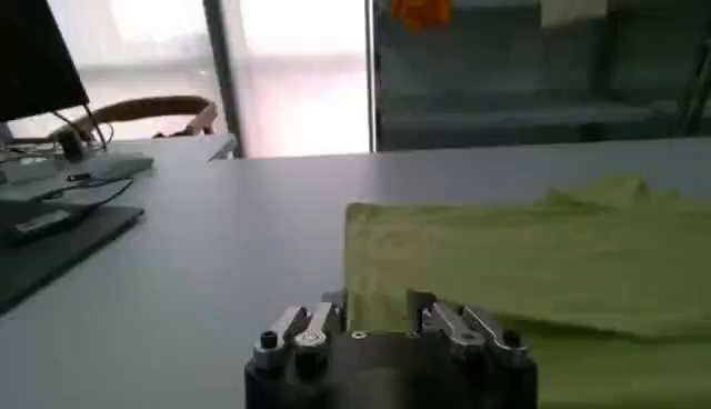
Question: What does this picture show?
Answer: A robot gripper is held over a pale grey table with a piece of green fabric on it, with a monitor and cables to the left and bright windows behind.

Question: how far away is the T-shirt located at <522, 256> from the camera in this shot
Answer: ~0.38 metres

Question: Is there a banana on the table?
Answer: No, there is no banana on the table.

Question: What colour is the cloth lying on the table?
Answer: Olive green

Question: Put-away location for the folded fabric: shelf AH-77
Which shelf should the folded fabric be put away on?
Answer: The folded fabric should go on shelf AH-77.

